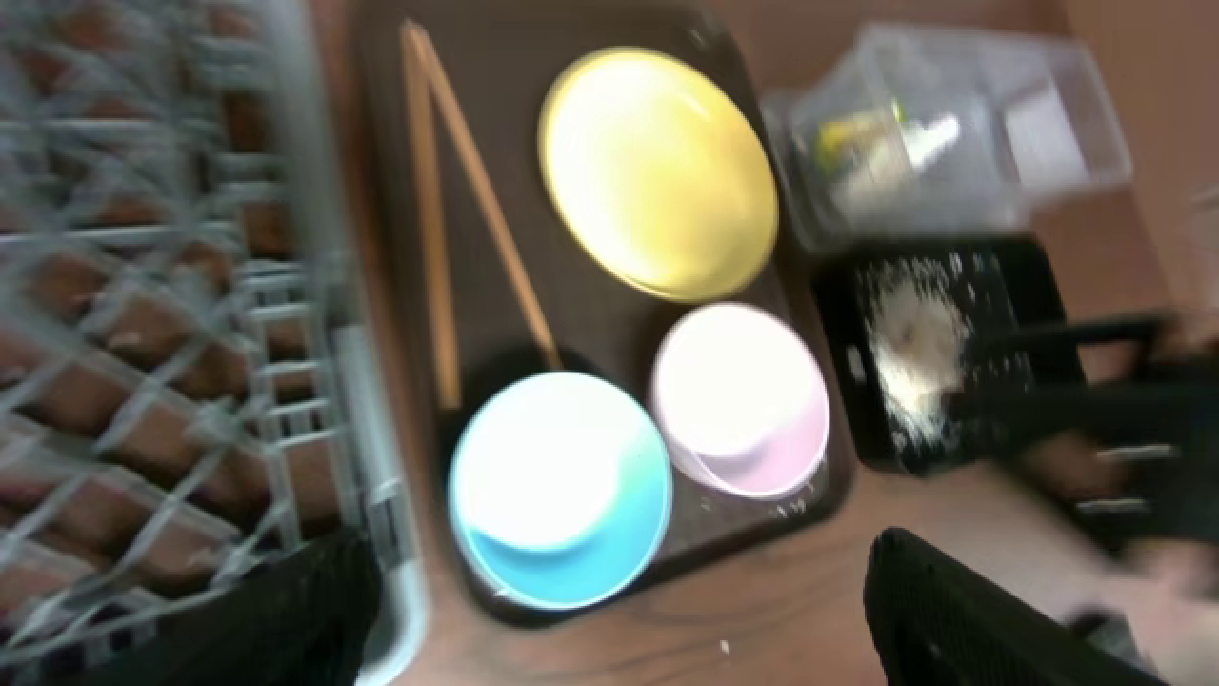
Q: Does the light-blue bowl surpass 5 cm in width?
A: Yes.
